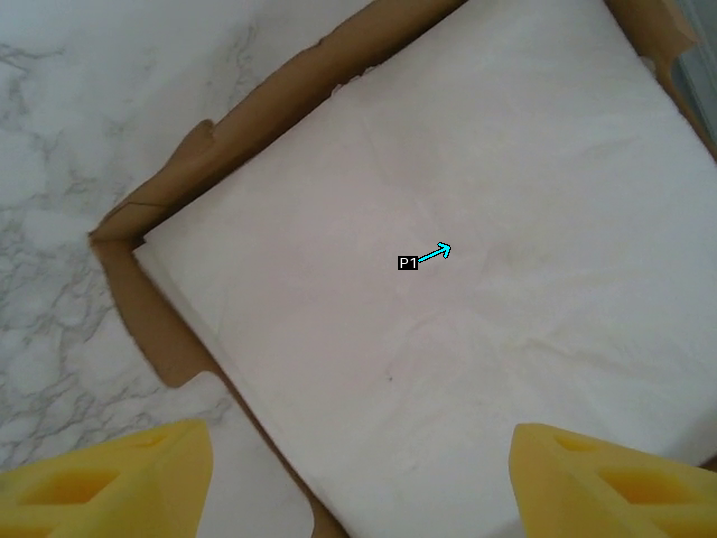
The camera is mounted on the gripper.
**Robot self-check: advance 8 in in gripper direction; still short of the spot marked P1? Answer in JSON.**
{"estimate": false}

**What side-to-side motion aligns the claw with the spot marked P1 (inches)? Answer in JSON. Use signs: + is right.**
{"right_in": 1.3}

